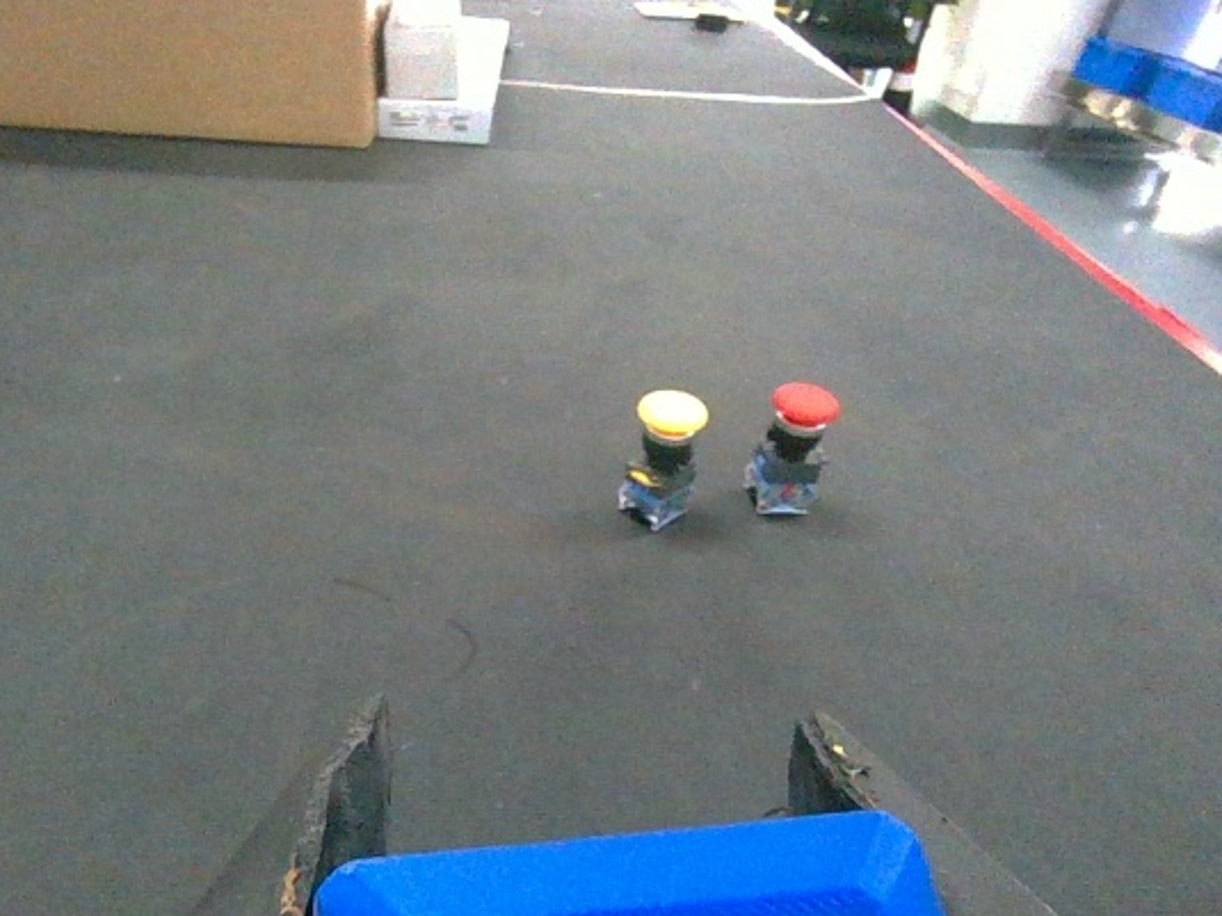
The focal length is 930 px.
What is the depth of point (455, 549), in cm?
54.0
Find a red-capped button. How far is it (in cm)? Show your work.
Position in the image: (800, 403)
Edges: (775, 405), (839, 405)
Size in the image = 839 - 775 = 64 px
Actual size ≈ 3.8 cm
Depth = focal length · actual size / size in the image = 930 · 3.8 / 64 = 55.2 cm
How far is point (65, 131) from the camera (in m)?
1.08
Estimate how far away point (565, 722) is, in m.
0.45
